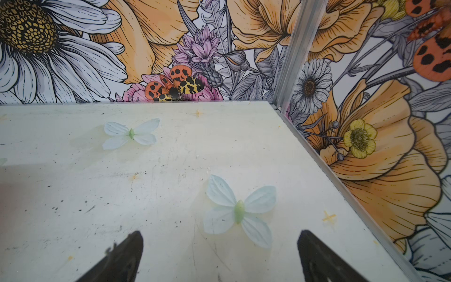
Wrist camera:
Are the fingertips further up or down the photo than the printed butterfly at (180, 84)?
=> The fingertips are further down in the photo.
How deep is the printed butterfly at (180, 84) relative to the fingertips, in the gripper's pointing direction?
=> Looks like 38.1 cm.
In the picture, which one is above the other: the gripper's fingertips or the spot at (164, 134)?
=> In the picture, the spot at (164, 134) is above the gripper's fingertips.
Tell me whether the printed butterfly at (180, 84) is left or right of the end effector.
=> It's left for the printed butterfly at (180, 84).
